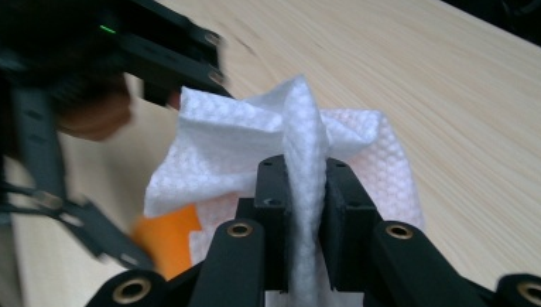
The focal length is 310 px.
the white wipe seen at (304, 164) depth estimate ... 8.7 cm
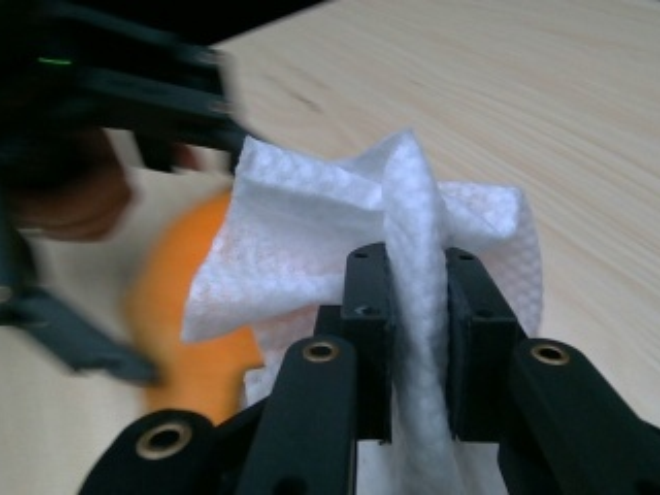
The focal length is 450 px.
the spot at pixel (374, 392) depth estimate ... 7.3 cm
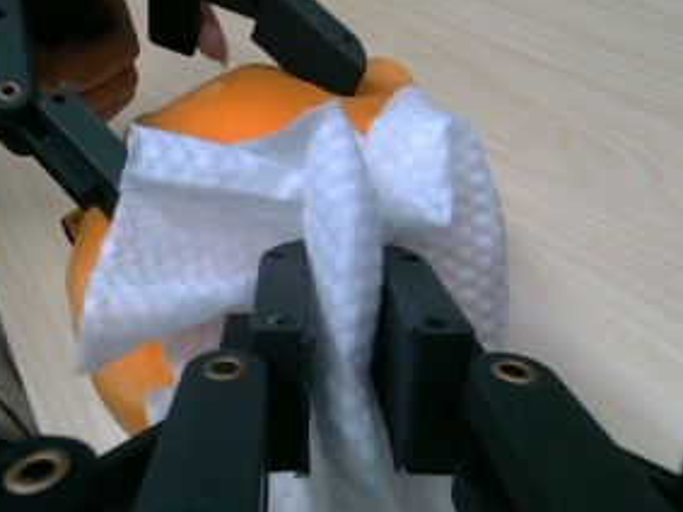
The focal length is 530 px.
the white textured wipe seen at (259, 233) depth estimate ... 11.1 cm
